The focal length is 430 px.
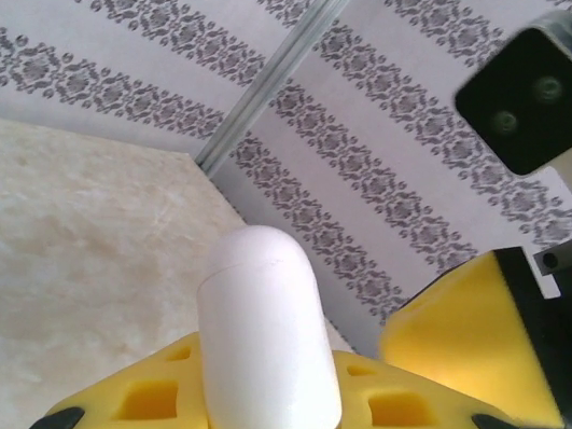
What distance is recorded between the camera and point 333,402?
6.2 cm

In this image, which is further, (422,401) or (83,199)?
(83,199)

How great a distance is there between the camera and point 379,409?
7.1 cm

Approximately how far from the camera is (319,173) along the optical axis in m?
0.792

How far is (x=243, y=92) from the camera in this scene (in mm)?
829

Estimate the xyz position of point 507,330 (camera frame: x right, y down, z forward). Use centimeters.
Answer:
(7.3, 3.8, 14.0)

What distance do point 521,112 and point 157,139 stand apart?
69.4 centimetres

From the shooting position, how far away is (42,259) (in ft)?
1.289

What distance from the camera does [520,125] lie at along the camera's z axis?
0.150m

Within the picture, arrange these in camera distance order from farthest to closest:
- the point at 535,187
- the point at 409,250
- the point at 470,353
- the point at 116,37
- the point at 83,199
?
the point at 409,250
the point at 535,187
the point at 116,37
the point at 83,199
the point at 470,353

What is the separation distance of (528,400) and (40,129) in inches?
23.74

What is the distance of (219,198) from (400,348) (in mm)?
663

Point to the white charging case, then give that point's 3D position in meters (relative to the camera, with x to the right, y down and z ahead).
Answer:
[266, 337], at (-0.003, 0.018, 0.061)

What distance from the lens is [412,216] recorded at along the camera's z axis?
0.714 meters

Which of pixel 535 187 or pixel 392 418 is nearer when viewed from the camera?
pixel 392 418

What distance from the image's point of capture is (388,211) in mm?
731

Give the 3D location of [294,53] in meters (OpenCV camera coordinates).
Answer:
(0.016, -0.303, 0.795)

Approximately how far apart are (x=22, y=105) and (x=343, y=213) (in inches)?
20.56
